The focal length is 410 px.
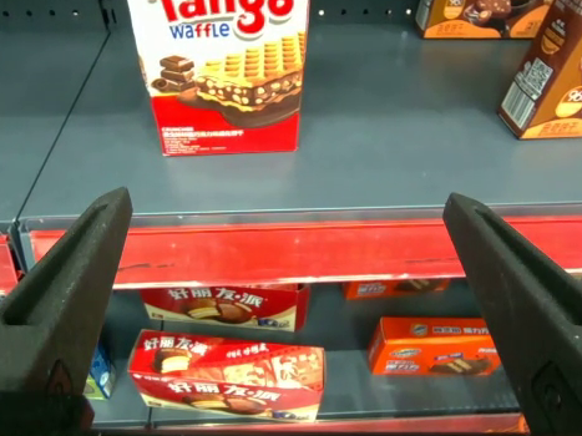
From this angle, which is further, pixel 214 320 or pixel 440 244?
pixel 214 320

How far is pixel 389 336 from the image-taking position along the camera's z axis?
0.53 meters

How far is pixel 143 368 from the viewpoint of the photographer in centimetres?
46.2

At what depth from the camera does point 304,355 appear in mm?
477

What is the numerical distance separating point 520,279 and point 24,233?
0.24 metres

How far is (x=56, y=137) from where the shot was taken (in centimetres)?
27.6

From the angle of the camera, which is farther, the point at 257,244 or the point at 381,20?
the point at 381,20

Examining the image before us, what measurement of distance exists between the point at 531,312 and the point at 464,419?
1.848 ft

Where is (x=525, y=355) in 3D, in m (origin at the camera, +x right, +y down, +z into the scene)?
(0.048, 0.029, 0.088)

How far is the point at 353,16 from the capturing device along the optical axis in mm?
428

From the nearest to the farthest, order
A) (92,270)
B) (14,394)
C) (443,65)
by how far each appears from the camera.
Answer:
(14,394) < (92,270) < (443,65)

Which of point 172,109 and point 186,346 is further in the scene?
point 186,346

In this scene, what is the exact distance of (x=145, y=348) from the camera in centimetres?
47.4

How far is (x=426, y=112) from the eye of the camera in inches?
12.91

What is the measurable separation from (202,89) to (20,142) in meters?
0.14

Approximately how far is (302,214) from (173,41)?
0.391 ft

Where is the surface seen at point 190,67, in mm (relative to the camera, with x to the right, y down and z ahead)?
(-57, -84, 223)

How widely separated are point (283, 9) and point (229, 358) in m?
0.38

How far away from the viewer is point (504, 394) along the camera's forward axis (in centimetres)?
57.6

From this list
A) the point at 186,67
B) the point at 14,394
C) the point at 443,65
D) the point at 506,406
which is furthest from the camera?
the point at 506,406

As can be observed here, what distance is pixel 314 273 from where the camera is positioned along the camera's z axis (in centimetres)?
25.2

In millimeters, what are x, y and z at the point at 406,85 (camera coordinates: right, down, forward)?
(98, -114, 355)

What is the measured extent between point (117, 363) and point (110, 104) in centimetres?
40.3
